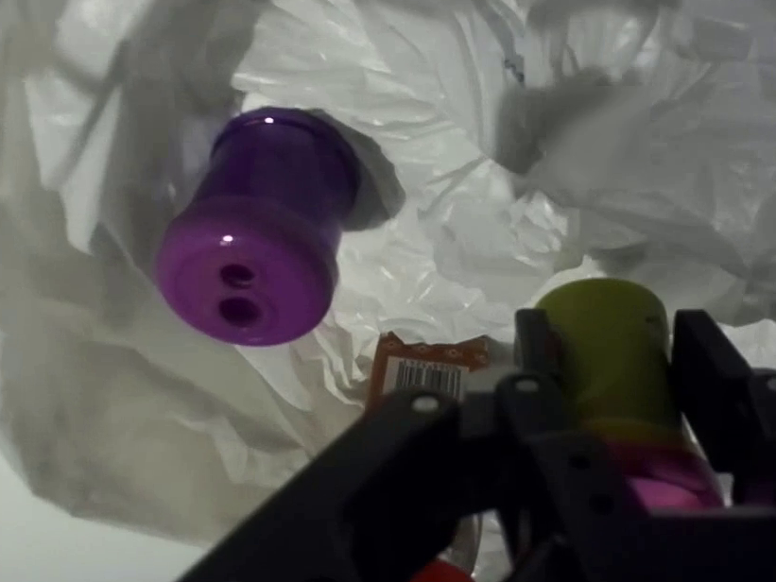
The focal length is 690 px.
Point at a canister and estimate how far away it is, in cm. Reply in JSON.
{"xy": [259, 228], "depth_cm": 17.2}
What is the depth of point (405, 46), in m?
0.182
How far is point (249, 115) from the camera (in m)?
0.198
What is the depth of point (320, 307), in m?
0.185
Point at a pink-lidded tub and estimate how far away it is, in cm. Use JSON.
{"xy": [618, 388], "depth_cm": 15.0}
